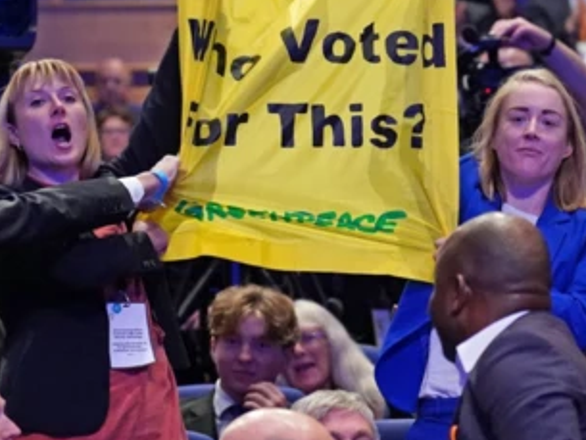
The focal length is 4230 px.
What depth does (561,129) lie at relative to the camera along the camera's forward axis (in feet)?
31.5

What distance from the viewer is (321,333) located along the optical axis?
12571 mm

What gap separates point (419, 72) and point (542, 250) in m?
2.90

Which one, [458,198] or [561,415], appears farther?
[458,198]

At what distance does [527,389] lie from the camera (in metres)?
7.34

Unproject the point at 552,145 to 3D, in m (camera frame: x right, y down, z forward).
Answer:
(0.59, -0.17, 9.57)

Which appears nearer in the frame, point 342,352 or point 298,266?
point 298,266

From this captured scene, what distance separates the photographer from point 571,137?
31.8 feet

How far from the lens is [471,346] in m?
7.56

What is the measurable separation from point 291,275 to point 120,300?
4.92 meters

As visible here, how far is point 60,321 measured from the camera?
9.63 m

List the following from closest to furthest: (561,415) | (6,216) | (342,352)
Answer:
1. (561,415)
2. (6,216)
3. (342,352)

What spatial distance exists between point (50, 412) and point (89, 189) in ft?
1.90

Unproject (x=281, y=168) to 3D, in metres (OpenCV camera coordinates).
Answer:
(-0.03, -0.13, 10.41)

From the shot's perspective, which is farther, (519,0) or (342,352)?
(519,0)

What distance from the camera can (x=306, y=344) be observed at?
41.2 ft

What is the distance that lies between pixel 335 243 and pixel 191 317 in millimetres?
3904

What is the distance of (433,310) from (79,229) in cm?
175

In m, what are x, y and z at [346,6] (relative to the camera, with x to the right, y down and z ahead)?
(0.13, -0.53, 10.51)

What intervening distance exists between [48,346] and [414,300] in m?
0.95

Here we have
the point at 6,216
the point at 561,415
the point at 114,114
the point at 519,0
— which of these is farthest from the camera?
the point at 519,0

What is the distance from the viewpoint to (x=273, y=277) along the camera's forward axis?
14.6 metres

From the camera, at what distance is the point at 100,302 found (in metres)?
9.70
